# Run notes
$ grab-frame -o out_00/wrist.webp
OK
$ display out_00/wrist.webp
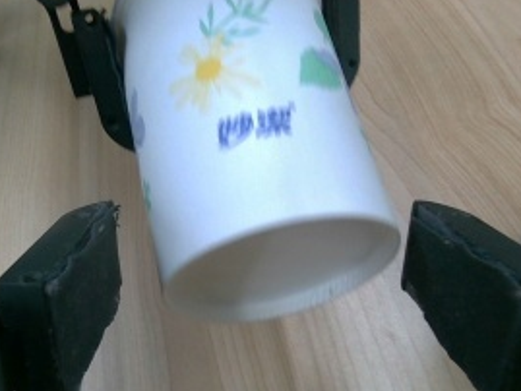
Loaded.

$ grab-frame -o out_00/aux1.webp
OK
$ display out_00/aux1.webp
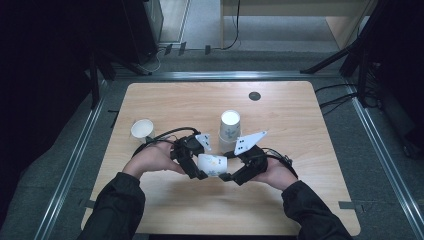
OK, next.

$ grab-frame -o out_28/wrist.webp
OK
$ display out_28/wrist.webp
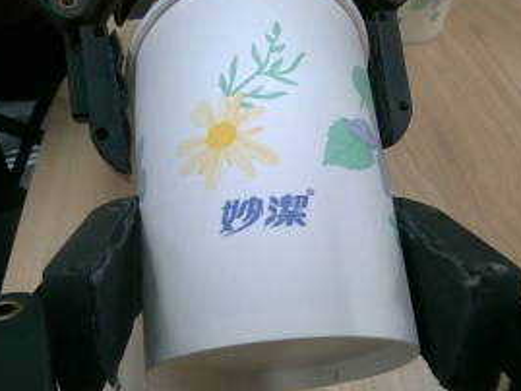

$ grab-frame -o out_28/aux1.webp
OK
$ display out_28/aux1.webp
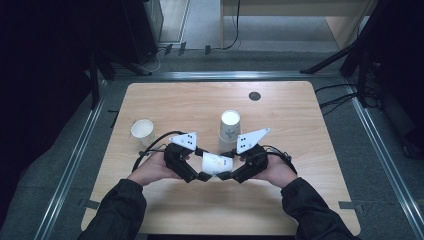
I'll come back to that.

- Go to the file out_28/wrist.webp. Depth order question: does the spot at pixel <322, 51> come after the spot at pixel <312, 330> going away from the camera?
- Yep.
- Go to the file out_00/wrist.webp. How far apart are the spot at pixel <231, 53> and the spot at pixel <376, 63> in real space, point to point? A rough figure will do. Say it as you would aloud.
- Nineteen centimetres.
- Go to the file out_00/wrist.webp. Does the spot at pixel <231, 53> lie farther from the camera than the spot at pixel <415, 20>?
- Nope.
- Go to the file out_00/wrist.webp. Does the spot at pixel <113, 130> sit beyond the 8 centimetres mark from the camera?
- Yep.
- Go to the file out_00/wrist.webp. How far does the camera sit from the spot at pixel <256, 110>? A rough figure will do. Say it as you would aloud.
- Nine centimetres.
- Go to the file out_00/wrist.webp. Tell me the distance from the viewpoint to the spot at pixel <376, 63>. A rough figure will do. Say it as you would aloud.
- Twenty-six centimetres.
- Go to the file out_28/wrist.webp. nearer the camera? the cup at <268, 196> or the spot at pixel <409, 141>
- The cup at <268, 196>.
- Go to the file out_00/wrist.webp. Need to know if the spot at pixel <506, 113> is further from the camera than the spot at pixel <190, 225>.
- Yep.
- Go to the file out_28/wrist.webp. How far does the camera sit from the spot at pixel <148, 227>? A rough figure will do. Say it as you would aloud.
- Eight centimetres.
